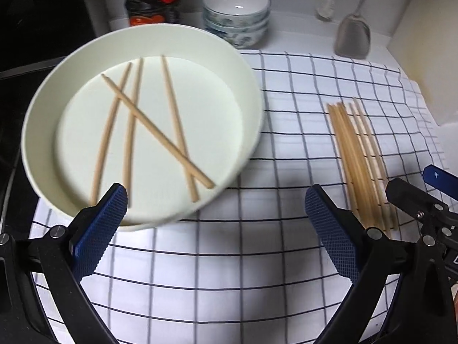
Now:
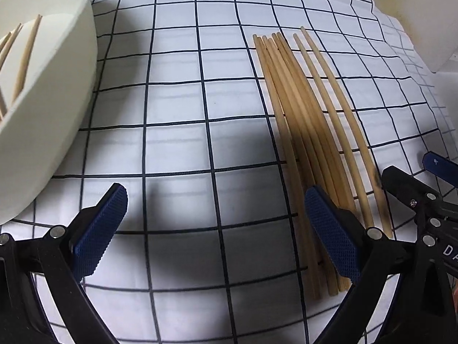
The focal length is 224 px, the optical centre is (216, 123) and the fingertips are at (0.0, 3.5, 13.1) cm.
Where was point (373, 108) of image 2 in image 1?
[392, 154]
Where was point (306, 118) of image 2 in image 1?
[355, 160]
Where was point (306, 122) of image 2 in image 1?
[355, 162]
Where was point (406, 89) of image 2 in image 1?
[415, 140]
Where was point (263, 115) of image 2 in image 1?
[334, 157]
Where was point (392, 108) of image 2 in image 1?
[403, 154]
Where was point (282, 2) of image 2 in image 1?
[342, 75]
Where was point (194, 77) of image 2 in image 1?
[297, 131]
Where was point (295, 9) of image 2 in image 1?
[350, 82]
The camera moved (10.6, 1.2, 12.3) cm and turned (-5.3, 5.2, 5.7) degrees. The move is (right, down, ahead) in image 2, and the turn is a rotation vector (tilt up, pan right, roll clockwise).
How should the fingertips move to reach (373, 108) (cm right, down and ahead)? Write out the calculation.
Same point in image 1: (392, 154)
Lens distortion: too large to triangulate
Depth: about 18.7 cm
Right of the camera: about 16.0 cm
Down from the camera: about -1.5 cm
Offset = (right, down, depth) - fingertips = (16.0, -1.5, 18.7) - (0.0, 3.5, 13.1) = (16.0, -5.0, 5.6) cm
Would closing now pinch that exact spot? no
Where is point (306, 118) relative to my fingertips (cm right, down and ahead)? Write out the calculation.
Same point in image 1: (355, 160)
Lens distortion: too large to triangulate
Depth: about 17.0 cm
Right of the camera: about 7.2 cm
Down from the camera: about -0.4 cm
Offset = (right, down, depth) - fingertips = (7.2, -0.4, 17.0) - (0.0, 3.5, 13.1) = (7.2, -3.9, 3.9) cm
Would closing now pinch that exact spot? no
